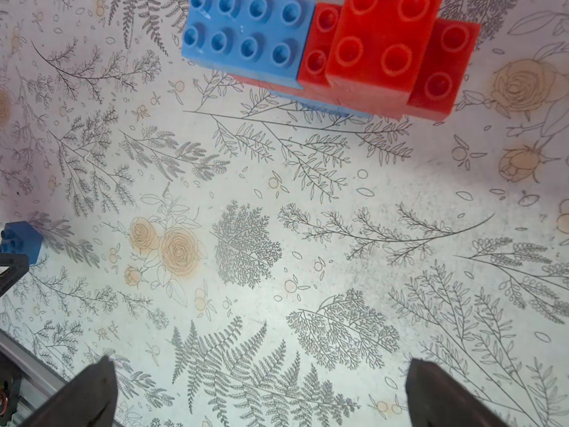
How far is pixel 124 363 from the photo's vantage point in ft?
0.933

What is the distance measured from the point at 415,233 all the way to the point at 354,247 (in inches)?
1.48

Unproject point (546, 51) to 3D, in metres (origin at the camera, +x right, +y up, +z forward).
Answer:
(0.138, 0.080, 0.176)

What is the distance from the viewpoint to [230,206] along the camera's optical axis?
23.7cm

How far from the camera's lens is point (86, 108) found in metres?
0.270

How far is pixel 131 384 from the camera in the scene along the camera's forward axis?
0.284m

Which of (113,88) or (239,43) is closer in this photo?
(239,43)

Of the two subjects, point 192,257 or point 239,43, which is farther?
point 192,257

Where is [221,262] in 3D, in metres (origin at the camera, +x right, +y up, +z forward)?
(-0.051, -0.036, 0.244)

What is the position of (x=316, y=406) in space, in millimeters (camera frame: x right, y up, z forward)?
(22, -130, 233)

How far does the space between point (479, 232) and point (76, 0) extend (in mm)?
361

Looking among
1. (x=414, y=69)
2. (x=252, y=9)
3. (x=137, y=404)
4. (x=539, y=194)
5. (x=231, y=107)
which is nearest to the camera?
(x=414, y=69)

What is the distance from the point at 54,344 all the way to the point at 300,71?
357mm

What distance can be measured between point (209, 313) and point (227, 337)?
0.023 metres

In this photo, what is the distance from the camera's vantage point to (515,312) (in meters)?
0.192

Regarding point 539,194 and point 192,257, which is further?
point 192,257

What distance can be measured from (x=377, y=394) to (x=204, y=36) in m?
0.229

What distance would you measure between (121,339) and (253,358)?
0.440 ft

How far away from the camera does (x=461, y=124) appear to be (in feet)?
0.623

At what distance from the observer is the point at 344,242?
21.6 cm

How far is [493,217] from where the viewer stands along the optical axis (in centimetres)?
19.0

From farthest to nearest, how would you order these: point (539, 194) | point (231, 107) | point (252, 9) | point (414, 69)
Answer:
point (231, 107) > point (539, 194) > point (252, 9) > point (414, 69)

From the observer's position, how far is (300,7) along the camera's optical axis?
0.129m
